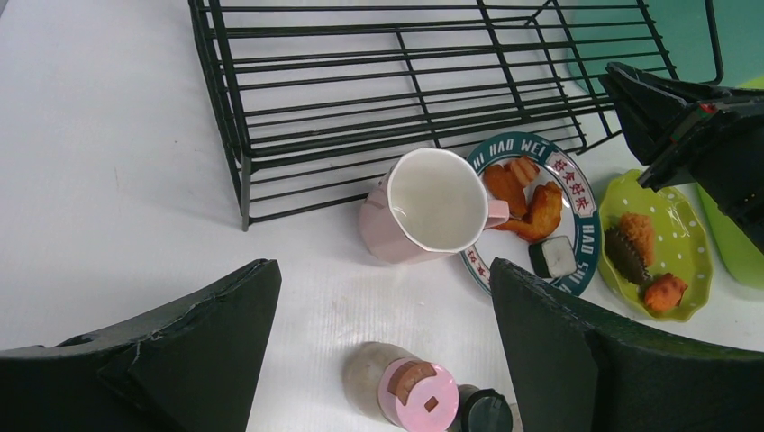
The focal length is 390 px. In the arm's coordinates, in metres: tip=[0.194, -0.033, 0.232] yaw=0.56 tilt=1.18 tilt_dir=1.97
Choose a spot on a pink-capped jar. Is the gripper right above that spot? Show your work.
Pink-capped jar: at (402, 389)
Going straight down, the gripper lands at: (301, 302)
Offset right in the image ≈ 0.054 m
Offset up in the image ≈ -0.061 m
Image right, in the arm's axes = (cos(yaw), sin(yaw)) = (cos(0.56), sin(0.56)) = (0.847, 0.531)
Image up, in the arm's axes = (-sin(yaw), cos(yaw)) = (-0.531, 0.847)
Move = offset right × image right + offset up × image up = 0.054 × (0.847, 0.531) + (-0.061) × (-0.531, 0.847) = (0.078, -0.023) m
Target = tip + move = (0.194, -0.033) + (0.078, -0.023) = (0.272, -0.056) m
Length of the move = √(0.078² + (-0.023)²) = 0.081 m
Lined up (within 0.02 m)? 0.081 ≥ 0.02, so no
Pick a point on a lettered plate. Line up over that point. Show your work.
Lettered plate: at (513, 144)
Going straight down, the gripper lands at: (301, 302)
Offset right in the image ≈ 0.224 m
Offset up in the image ≈ 0.180 m
Image right, in the arm's axes = (cos(yaw), sin(yaw)) = (cos(0.56), sin(0.56)) = (0.847, 0.531)
Image up, in the arm's axes = (-sin(yaw), cos(yaw)) = (-0.531, 0.847)
Move = offset right × image right + offset up × image up = 0.224 × (0.847, 0.531) + 0.180 × (-0.531, 0.847) = (0.094, 0.271) m
Target = tip + move = (0.194, -0.033) + (0.094, 0.271) = (0.288, 0.238) m
Length of the move = √(0.094² + 0.271²) = 0.287 m
Lined up already (within 0.02 m)? 0.287 ≥ 0.02, so no
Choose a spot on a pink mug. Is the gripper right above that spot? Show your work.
Pink mug: at (428, 211)
Going straight down, the gripper lands at: (301, 302)
Offset right in the image ≈ 0.101 m
Offset up in the image ≈ 0.081 m
Image right, in the arm's axes = (cos(yaw), sin(yaw)) = (cos(0.56), sin(0.56)) = (0.847, 0.531)
Image up, in the arm's axes = (-sin(yaw), cos(yaw)) = (-0.531, 0.847)
Move = offset right × image right + offset up × image up = 0.101 × (0.847, 0.531) + 0.081 × (-0.531, 0.847) = (0.043, 0.122) m
Target = tip + move = (0.194, -0.033) + (0.043, 0.122) = (0.237, 0.089) m
Length of the move = √(0.043² + 0.122²) = 0.129 m
Lined up (within 0.02 m)? 0.129 ≥ 0.02, so no
